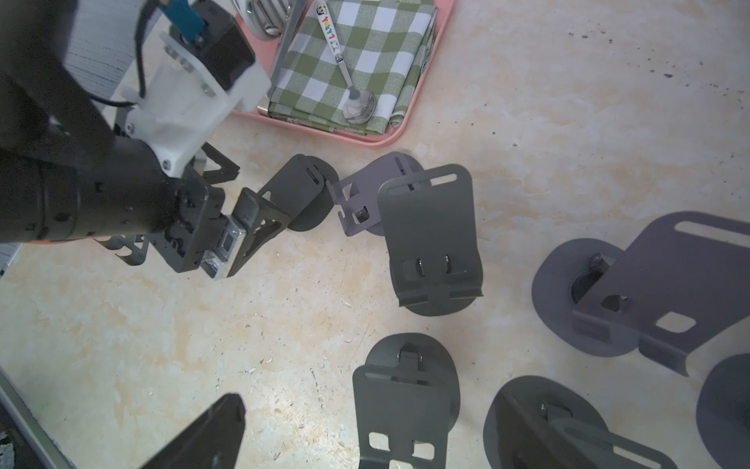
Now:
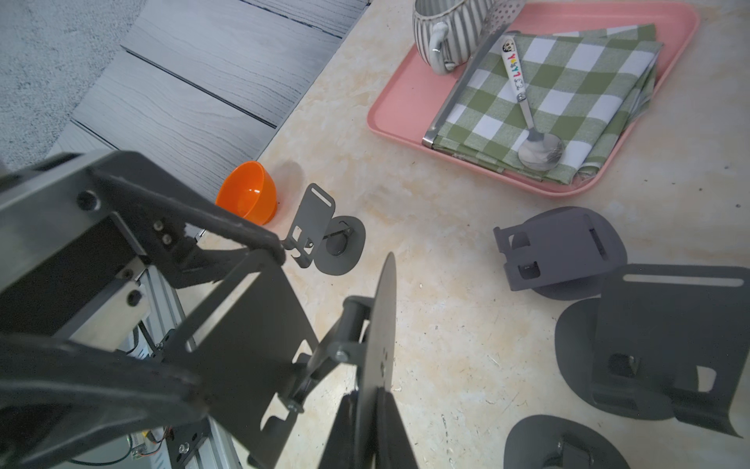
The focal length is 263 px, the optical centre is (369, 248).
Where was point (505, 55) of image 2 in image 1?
[320, 18]
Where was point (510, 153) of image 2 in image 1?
[337, 112]
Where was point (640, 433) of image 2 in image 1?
[452, 323]
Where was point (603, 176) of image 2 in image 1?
[408, 123]
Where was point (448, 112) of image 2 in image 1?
[276, 78]
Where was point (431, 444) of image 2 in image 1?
[304, 399]
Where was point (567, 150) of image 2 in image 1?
[379, 103]
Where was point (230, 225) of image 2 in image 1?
moved
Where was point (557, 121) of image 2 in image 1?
[370, 79]
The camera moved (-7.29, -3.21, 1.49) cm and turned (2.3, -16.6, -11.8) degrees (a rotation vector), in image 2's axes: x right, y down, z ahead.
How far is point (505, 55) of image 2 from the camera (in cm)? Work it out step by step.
Same point in image 1: (320, 18)
Lens distortion: small, but non-square pixels can throw off triangulation
Depth by eye ~ 30.7 cm
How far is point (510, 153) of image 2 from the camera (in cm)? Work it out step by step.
Same point in image 1: (337, 112)
Lens distortion: small, but non-square pixels can throw off triangulation
Depth by eye ~ 28.2 cm
